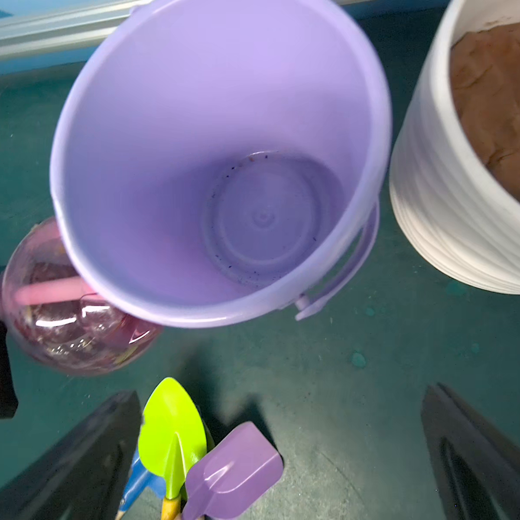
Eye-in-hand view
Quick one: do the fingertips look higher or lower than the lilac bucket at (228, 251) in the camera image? Lower.
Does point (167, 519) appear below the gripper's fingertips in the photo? Yep.
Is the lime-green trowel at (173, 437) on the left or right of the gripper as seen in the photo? Left.
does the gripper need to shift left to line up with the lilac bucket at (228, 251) Yep.
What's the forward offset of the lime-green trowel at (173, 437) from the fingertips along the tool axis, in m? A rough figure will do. 0.12 m.
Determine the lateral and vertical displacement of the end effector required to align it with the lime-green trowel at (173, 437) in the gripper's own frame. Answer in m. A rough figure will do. 0.10 m to the left, 0.21 m down.
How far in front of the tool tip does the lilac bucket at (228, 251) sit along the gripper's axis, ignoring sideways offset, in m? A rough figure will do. 0.24 m.
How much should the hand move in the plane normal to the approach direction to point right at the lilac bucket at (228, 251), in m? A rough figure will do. 0.05 m to the left, 0.07 m down.
